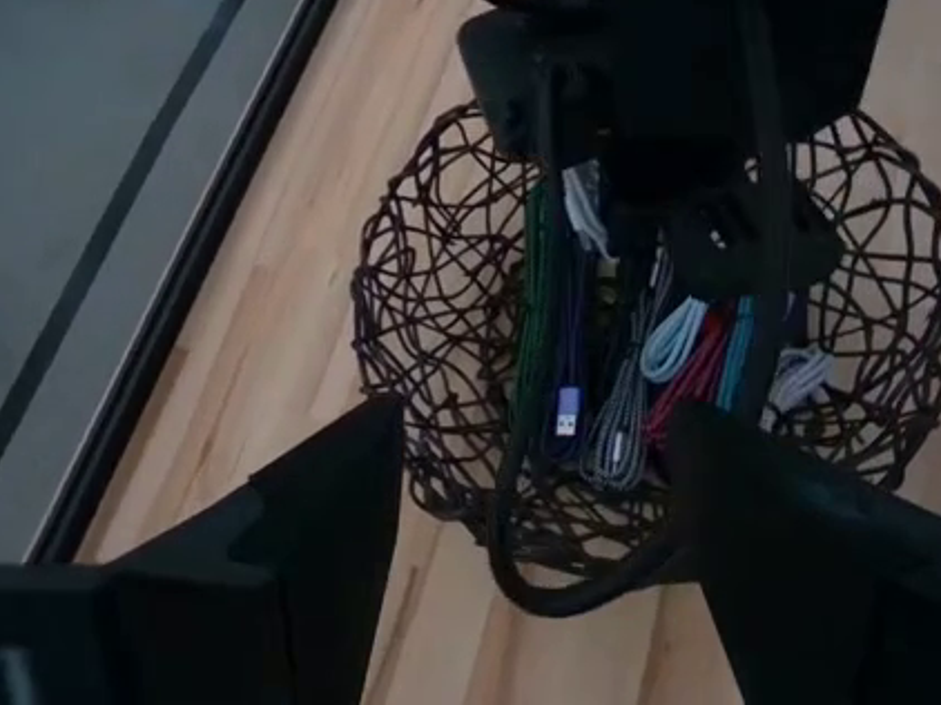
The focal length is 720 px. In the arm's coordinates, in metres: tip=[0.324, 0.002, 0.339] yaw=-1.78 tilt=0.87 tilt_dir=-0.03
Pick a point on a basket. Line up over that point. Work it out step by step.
Basket: pixel (431, 284)
Spot straight below the gripper: (630, 632)
Offset right in the image ~ -0.116 m
Offset up in the image ~ 0.226 m
Image right, in the arm's axes = (cos(yaw), sin(yaw)) = (cos(-1.78), sin(-1.78)) = (-0.208, -0.978)
Image up, in the arm's axes = (-sin(yaw), cos(yaw)) = (0.978, -0.208)
Move = offset right * image right + offset up * image up = -0.116 * (-0.208, -0.978) + 0.226 * (0.978, -0.208) = (0.245, 0.066) m
Goal = tip + move = (0.324, 0.002) + (0.245, 0.066) = (0.569, 0.068) m
Length of the move = sqrt(0.245**2 + 0.066**2) = 0.254 m
Already lined up (within 0.02 m)? 0.254 >= 0.02, so no
